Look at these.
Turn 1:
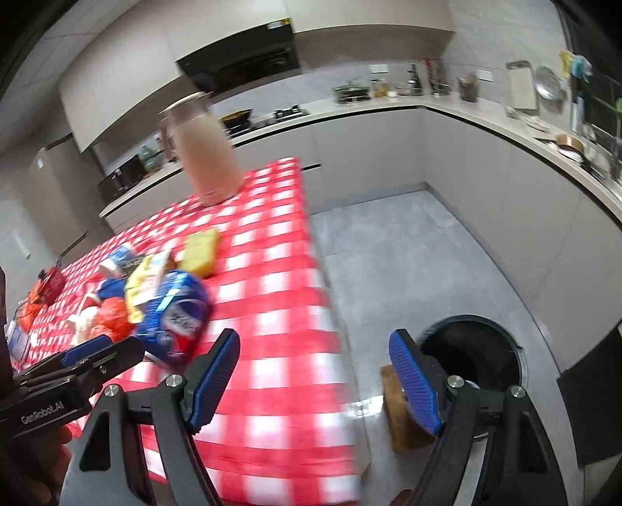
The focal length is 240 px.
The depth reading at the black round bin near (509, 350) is 323 mm.
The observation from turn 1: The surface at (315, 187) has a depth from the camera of 1829 mm.
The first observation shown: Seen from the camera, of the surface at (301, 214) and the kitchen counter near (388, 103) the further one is the kitchen counter near (388, 103).
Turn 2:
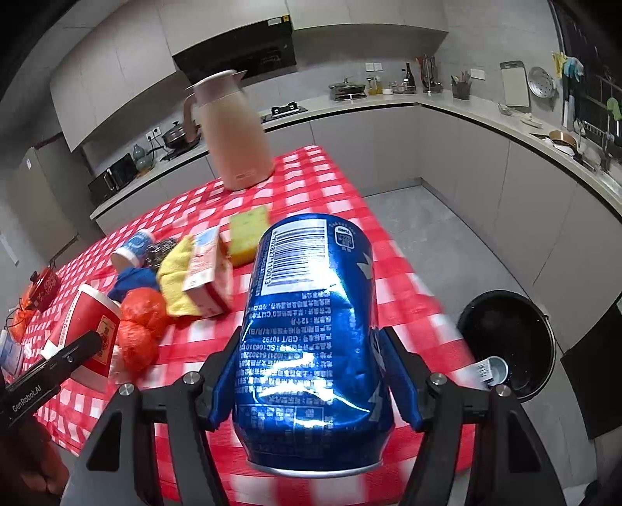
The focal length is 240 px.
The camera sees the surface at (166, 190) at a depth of 1563 mm.
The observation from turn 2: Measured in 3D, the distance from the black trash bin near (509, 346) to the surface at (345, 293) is 597 mm.
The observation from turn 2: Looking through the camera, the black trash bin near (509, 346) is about 416 mm away.
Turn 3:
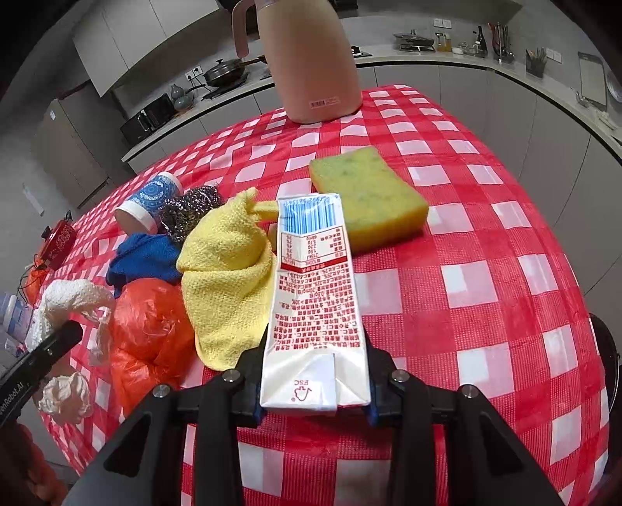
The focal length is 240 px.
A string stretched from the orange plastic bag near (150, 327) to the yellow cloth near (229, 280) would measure 62 mm.
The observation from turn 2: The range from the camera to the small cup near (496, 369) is 437 mm.
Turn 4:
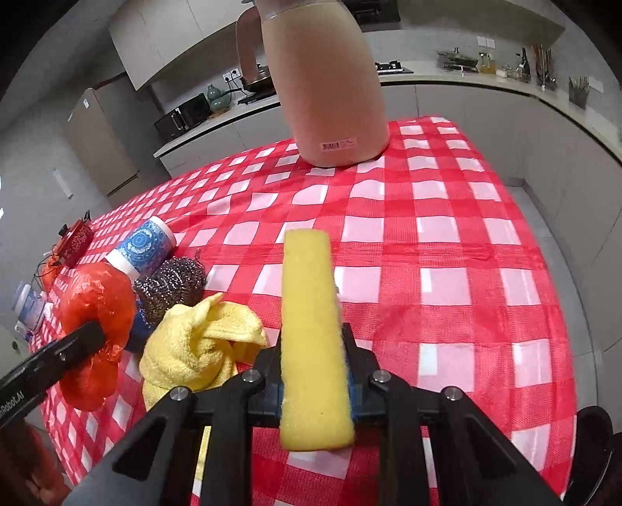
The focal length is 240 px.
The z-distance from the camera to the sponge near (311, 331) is 85 mm.
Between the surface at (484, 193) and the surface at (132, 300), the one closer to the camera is the surface at (132, 300).
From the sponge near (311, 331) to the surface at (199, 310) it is 79 mm.
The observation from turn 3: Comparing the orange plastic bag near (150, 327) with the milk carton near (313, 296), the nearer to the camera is the milk carton.
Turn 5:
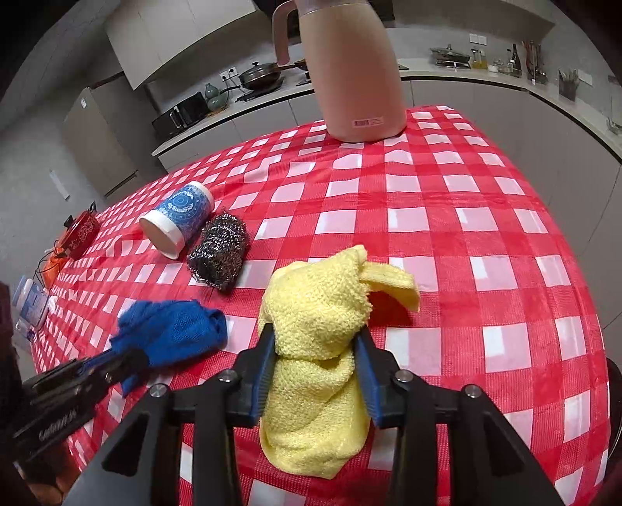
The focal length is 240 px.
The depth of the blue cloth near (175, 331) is 147 mm.
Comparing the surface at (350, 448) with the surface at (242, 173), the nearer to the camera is the surface at (350, 448).
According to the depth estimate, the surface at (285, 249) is 210 mm from the camera.
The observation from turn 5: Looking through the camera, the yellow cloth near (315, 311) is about 99 mm away.
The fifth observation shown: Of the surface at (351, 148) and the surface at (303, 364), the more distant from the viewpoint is the surface at (351, 148).
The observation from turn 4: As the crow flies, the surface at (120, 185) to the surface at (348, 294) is 2565 mm.
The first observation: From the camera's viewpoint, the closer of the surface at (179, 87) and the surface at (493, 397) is the surface at (493, 397).
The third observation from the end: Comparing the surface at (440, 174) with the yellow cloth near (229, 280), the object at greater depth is the surface at (440, 174).
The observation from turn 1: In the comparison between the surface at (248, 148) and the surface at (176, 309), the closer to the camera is the surface at (176, 309).
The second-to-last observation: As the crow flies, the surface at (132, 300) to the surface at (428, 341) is 188 mm.
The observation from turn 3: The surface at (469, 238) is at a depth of 144 mm.
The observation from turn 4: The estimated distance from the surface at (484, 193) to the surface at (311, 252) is 199 mm.
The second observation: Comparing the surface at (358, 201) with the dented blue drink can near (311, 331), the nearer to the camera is the dented blue drink can near (311, 331).
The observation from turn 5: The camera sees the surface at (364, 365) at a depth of 90 mm.
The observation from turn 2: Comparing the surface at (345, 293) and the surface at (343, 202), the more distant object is the surface at (343, 202).
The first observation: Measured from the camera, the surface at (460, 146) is 1151 mm away.
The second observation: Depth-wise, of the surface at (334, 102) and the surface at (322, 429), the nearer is the surface at (322, 429).
